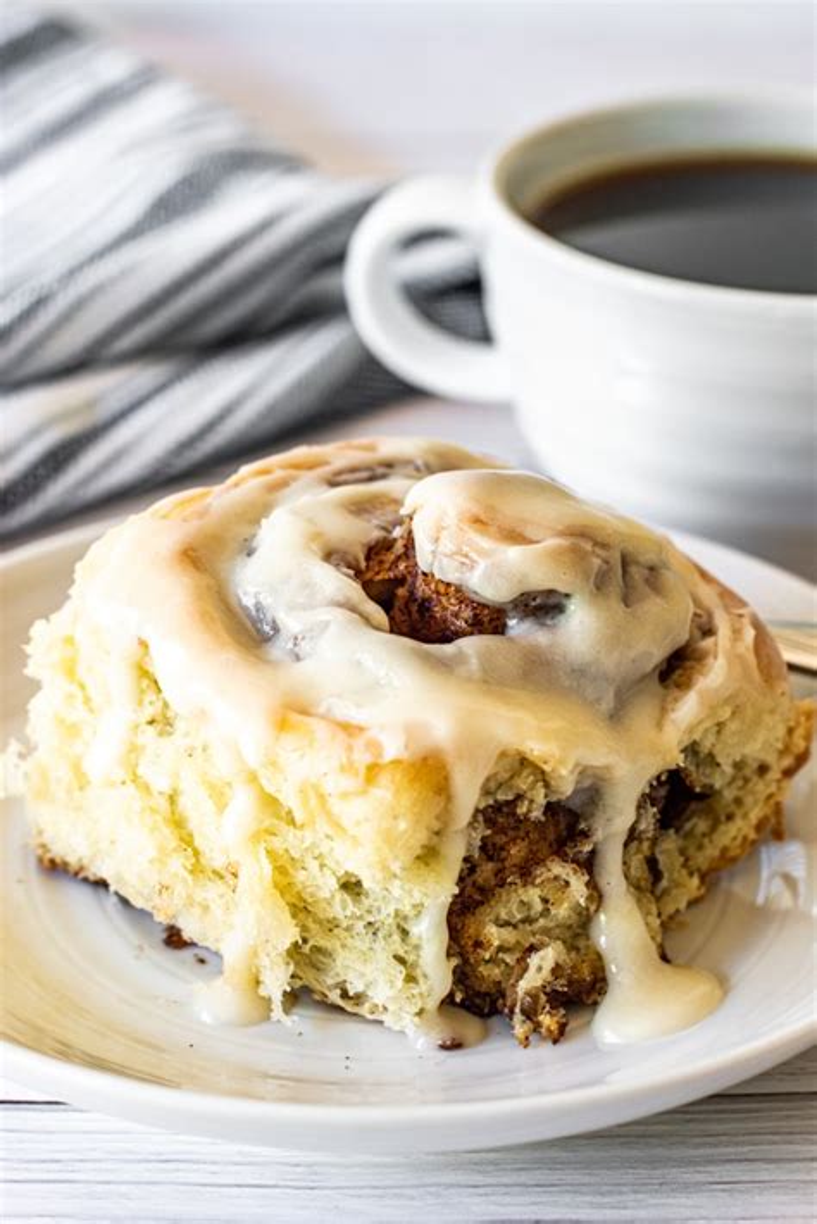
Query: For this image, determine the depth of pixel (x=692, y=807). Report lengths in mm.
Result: Estimated at 408 millimeters.
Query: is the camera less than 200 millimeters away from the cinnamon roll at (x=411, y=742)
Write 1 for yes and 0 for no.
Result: 0
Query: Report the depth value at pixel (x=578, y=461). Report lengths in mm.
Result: The depth is 509 millimeters.
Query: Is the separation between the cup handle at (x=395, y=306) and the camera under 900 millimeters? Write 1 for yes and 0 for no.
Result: 1
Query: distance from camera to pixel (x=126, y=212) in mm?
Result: It's roughly 580 millimeters from the lens.
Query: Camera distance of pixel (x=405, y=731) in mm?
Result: About 364 millimeters.
